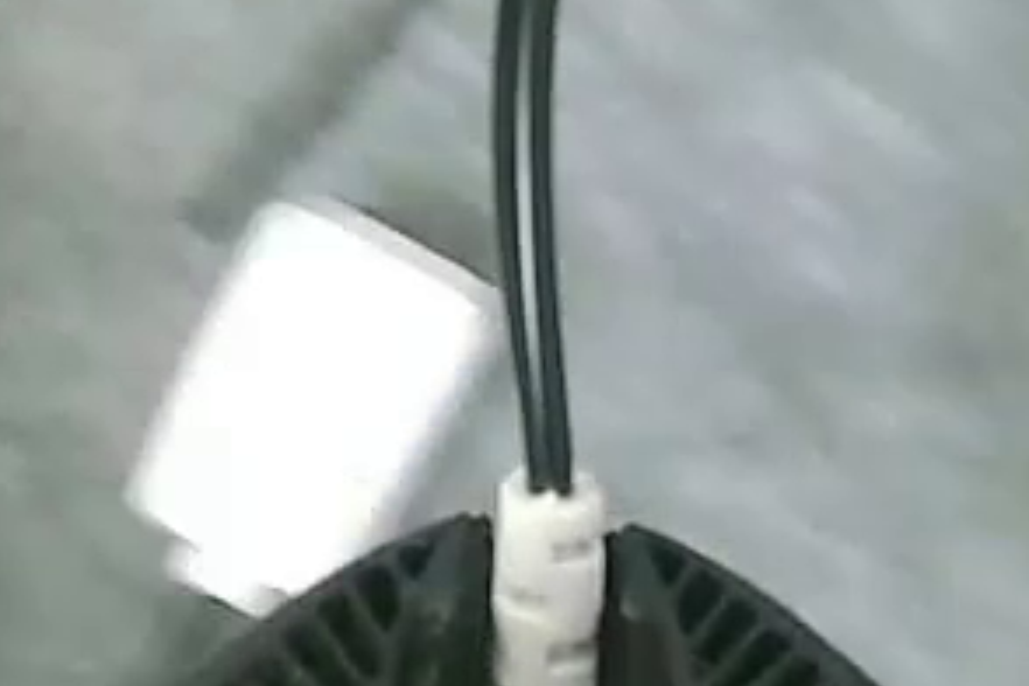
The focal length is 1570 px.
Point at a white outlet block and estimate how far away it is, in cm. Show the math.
Position in the image: (313, 397)
Edges: (212, 593), (403, 235)
Span in pixels = sqrt((403 - 212)^2 + (593 - 235)^2) = 406 px
True span: about 6.0 cm
Depth = focal length * true span / span in pixels = 1570 * 6.0 / 406 = 23.2 cm
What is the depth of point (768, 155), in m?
0.229
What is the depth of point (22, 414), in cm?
23.4
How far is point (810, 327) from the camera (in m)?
0.230
